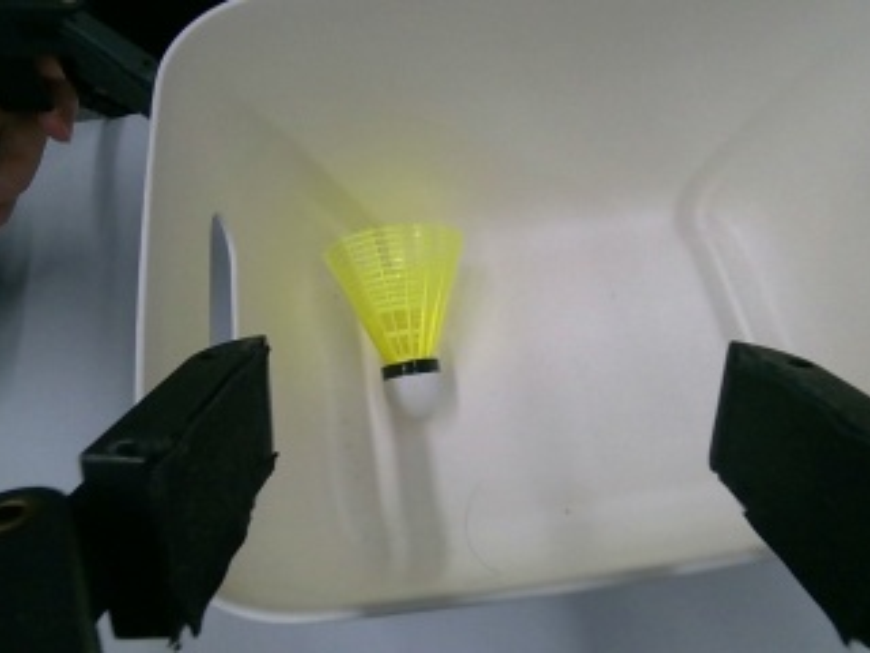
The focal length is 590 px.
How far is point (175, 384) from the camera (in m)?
0.081
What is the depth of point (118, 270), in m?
0.313
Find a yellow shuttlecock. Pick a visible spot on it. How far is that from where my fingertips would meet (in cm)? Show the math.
Where the fingertips would meet: pixel (480, 360), depth ≈ 11.2 cm
Yellow shuttlecock: pixel (398, 306), depth ≈ 25.4 cm
Ahead = object depth - fingertip depth = 25.4 - 11.2 = 14.2 cm
Right of the fingertips ≈ -2.4 cm
Down from the fingertips ≈ -1.5 cm
Straight-line distance = sqrt(ahead^2 + right^2 + down^2) = sqrt(14.2^2 + (-2.4)^2 + (-1.5)^2) = 14.5 cm
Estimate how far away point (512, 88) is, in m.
0.237
